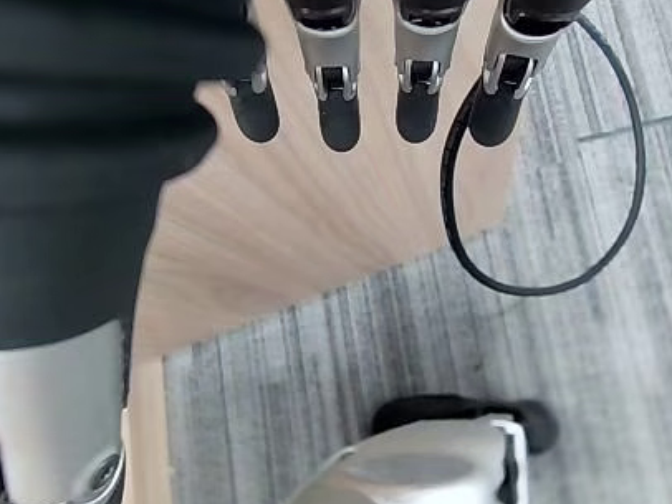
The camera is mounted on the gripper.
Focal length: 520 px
Query: Tell me the distance between the camera and point (401, 374). A rough figure will do. Write numbers in words.
Result: twenty-one inches
Query: Tell me the distance between the camera and point (553, 253). A rough figure will do. Write numbers in words.
Result: twenty-one inches
Query: Tell me the distance between the camera and point (590, 261). A rough figure will do. Write numbers in words.
Result: twenty-one inches
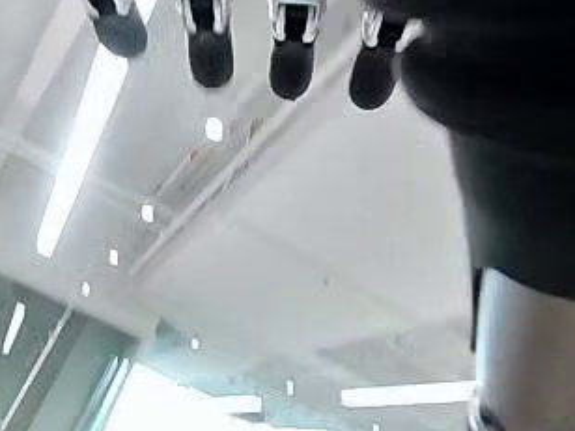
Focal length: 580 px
Query: Tell me the distance between the camera and point (422, 142). A rough figure will do. Write numbers in words.
Result: seventy-seven inches
Query: Tell me the distance between the camera and point (404, 28). A rough figure will do. Write numbers in words.
Result: six inches
Query: Tell me the distance between the camera and point (519, 413). A rough figure will do. Write numbers in words.
Result: five inches
